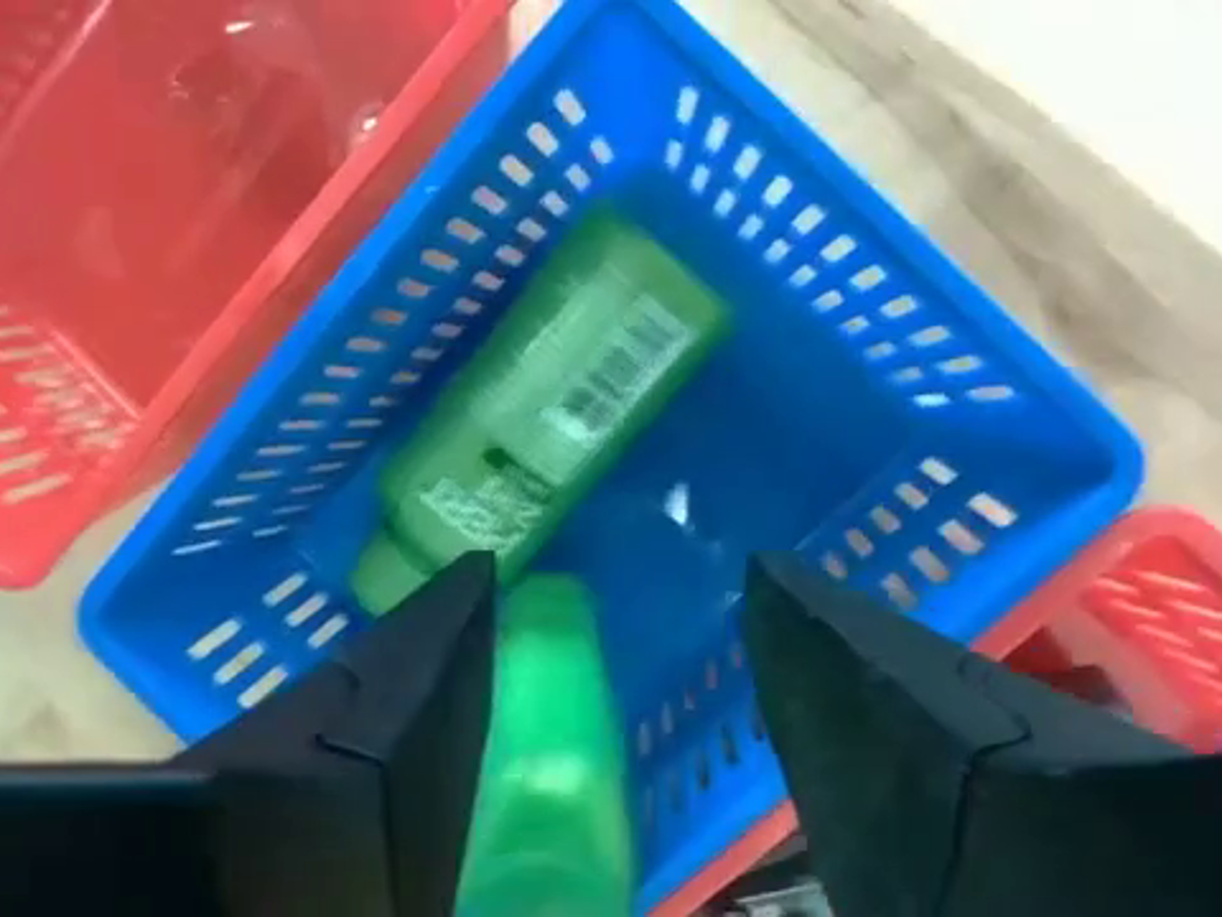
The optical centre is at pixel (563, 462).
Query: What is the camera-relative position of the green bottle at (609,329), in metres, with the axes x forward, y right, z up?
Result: 0.160, 0.009, 0.024
